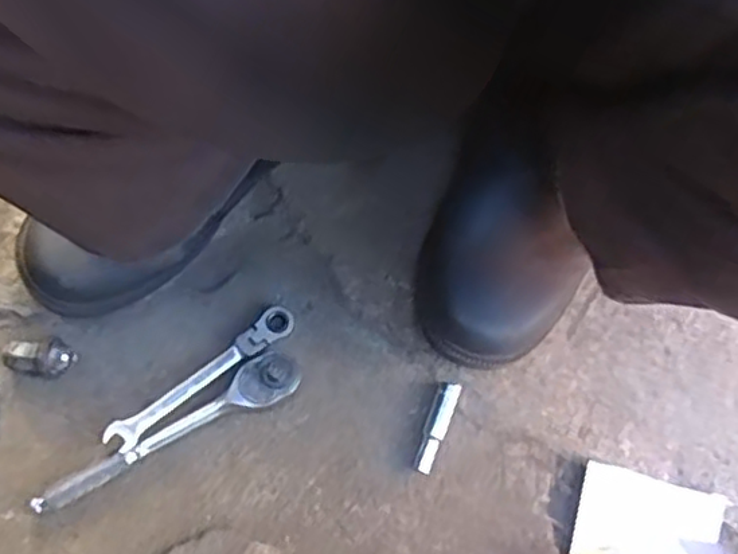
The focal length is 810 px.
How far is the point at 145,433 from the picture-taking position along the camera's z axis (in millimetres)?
545

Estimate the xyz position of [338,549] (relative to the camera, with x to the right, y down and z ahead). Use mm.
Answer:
(-21, 184, 547)

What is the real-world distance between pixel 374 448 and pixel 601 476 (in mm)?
160

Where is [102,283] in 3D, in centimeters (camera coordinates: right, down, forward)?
(-17.9, 0.4, 54.1)

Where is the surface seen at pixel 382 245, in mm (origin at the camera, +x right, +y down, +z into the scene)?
(10, -24, 610)

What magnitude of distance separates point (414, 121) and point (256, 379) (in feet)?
0.740

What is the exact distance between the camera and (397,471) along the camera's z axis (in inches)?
22.41

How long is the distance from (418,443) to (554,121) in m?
0.241

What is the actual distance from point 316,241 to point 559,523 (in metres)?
0.266

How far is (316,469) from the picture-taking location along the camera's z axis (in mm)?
566

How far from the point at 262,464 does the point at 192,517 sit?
5.8cm

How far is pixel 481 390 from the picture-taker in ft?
1.923

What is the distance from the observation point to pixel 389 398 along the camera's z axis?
0.585 metres

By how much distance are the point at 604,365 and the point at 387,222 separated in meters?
0.190

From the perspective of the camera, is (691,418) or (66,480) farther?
(691,418)

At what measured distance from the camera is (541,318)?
55.4cm

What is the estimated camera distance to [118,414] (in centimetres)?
56.2

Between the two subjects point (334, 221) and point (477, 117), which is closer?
point (477, 117)

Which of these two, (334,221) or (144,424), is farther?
(334,221)

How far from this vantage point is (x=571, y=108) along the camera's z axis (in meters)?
0.464

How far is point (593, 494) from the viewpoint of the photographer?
57.1cm
